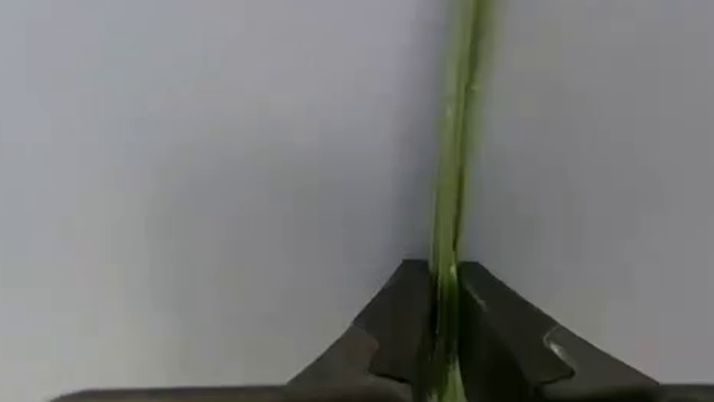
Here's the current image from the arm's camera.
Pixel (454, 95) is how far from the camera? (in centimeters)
Close to 10.5 cm.
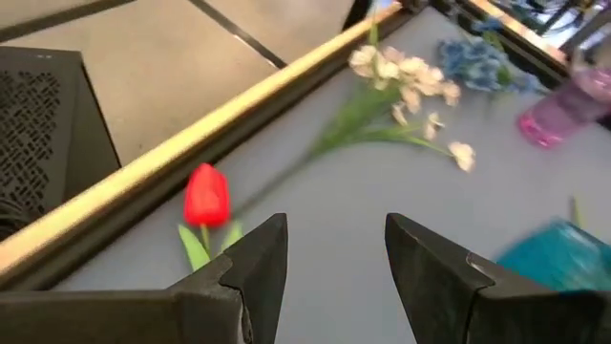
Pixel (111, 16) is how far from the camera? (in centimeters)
Close to 144.6 cm.
